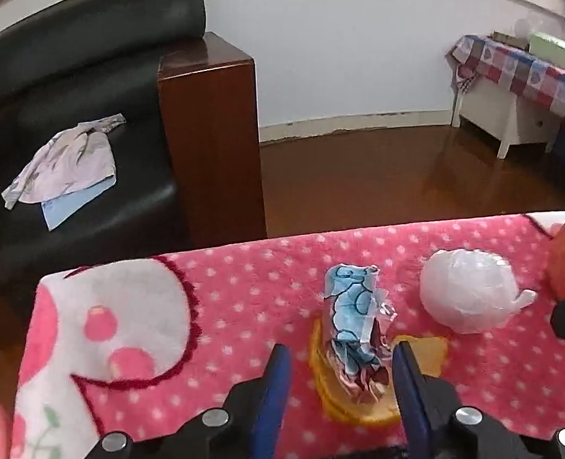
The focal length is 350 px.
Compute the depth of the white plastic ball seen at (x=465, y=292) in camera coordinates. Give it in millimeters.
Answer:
175 millimeters
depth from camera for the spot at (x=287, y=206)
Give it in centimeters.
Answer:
116.7 centimeters
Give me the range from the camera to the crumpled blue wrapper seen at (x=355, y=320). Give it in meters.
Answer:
0.167 meters
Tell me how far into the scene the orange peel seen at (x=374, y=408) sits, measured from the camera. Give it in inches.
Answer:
5.9 inches
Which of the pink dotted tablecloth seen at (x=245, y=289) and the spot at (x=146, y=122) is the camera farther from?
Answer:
the spot at (x=146, y=122)
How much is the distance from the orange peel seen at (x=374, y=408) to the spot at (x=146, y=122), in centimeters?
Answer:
97.4 centimeters
